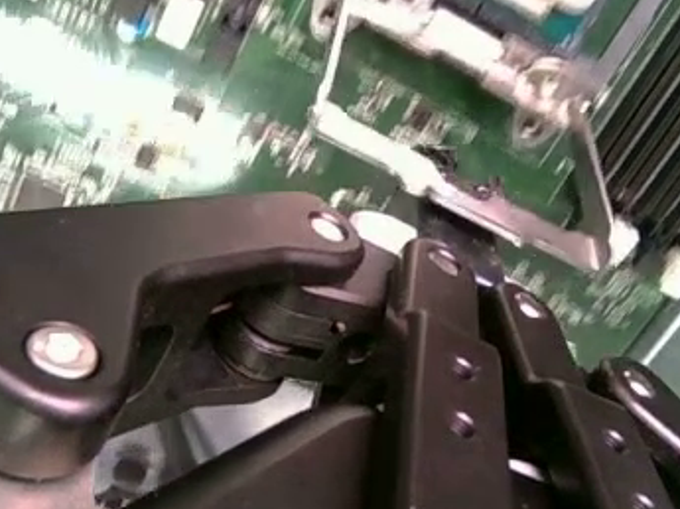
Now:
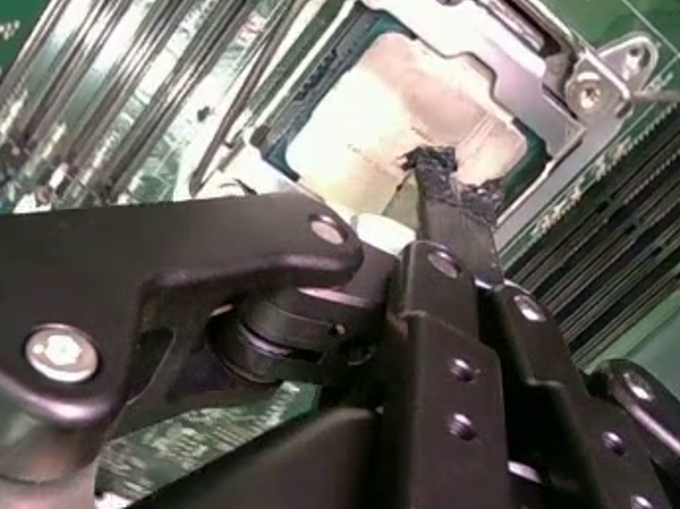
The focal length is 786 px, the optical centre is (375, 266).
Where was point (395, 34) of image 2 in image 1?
out of view
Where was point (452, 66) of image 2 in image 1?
out of view
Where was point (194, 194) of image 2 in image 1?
out of view
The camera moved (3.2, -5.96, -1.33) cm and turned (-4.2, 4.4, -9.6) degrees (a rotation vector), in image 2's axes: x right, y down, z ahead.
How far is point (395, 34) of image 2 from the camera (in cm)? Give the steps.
Same point in image 1: out of view, so can't triangulate
Depth ≈ 16.0 cm
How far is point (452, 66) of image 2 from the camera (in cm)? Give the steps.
Same point in image 1: out of view, so can't triangulate
Depth ≈ 16.5 cm
